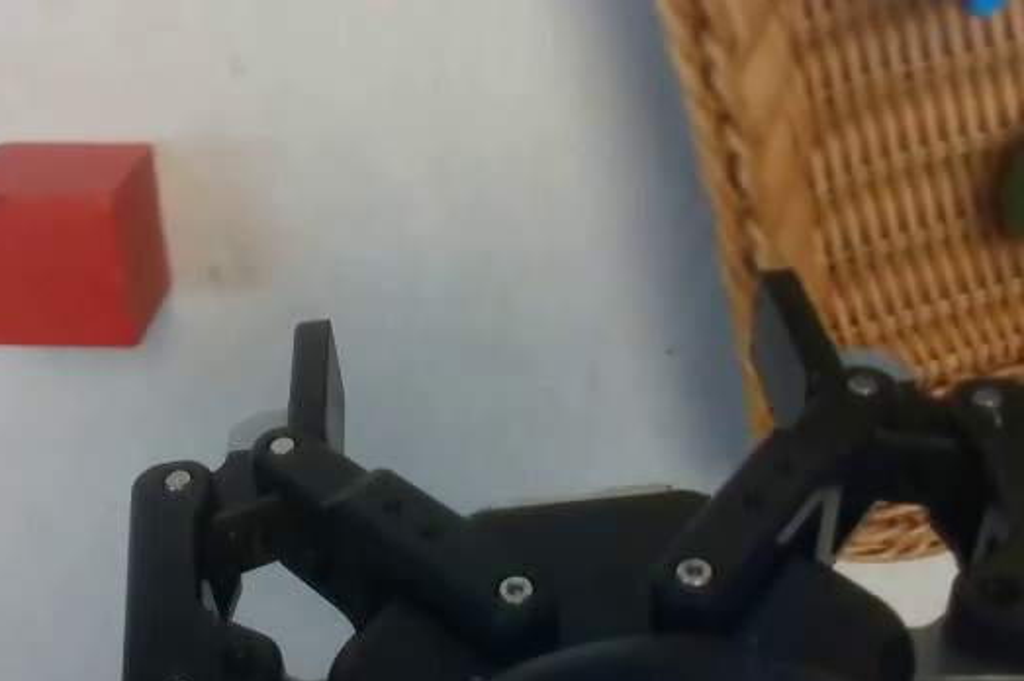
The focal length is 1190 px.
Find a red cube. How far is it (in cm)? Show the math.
Pixel: (59, 243)
Endpoints: (57, 143), (57, 345)
Apparent size = 345 − 143 = 202 px
True size ≈ 6.4 cm
Distance from the camera = focal length × true size / apparent size = 1190 × 6.4 / 202 = 37.7 cm
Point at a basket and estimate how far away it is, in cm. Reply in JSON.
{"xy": [856, 122], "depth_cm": 34.9}
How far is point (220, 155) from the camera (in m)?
0.381
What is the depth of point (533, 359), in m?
0.414
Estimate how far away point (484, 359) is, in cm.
41.5
